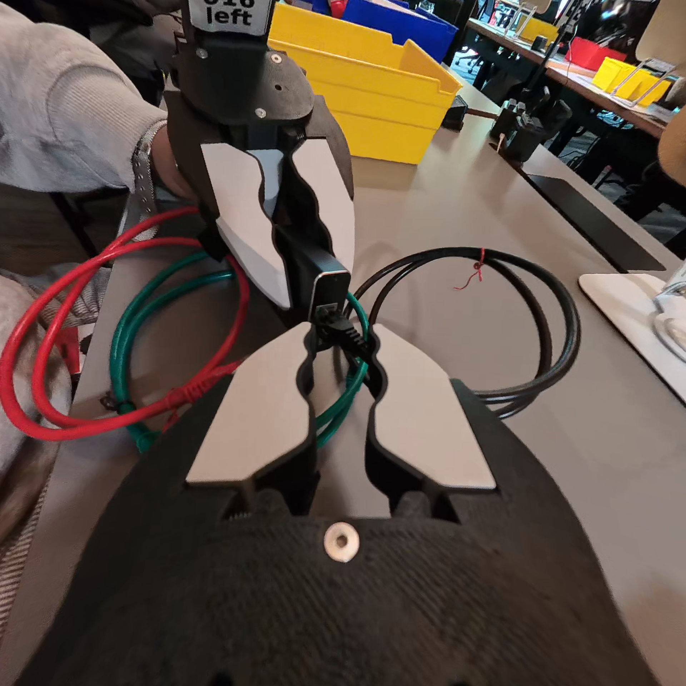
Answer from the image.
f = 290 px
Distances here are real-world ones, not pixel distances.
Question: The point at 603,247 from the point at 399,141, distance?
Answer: ~340 millimetres

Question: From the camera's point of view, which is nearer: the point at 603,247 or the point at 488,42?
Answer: the point at 603,247

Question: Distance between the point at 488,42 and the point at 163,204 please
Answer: ~3176 millimetres

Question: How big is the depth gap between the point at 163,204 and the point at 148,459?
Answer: ~202 millimetres

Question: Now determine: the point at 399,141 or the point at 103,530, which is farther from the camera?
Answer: the point at 399,141

